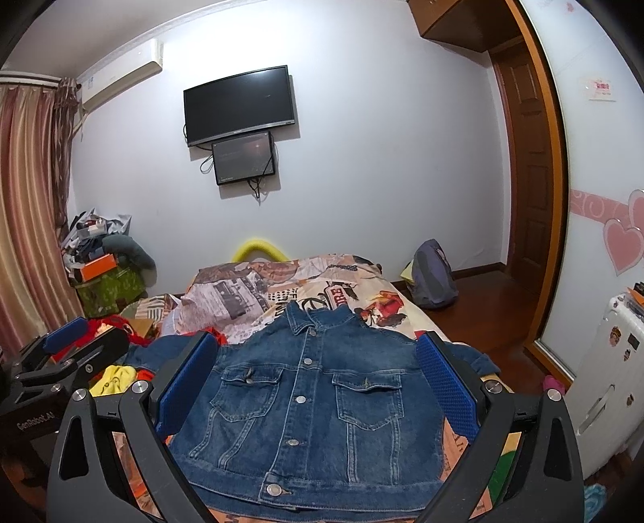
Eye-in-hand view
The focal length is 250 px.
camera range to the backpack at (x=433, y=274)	1526 mm
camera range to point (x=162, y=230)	1587 mm
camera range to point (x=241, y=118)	1309 mm
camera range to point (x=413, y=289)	1584 mm
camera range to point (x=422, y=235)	1712 mm
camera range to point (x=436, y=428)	277 mm
